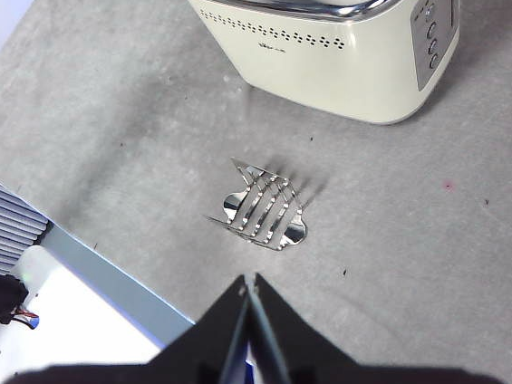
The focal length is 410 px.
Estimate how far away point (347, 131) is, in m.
0.472
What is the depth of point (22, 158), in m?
0.713
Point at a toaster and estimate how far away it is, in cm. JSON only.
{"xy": [364, 55], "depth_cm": 34.0}
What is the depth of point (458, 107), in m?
0.428
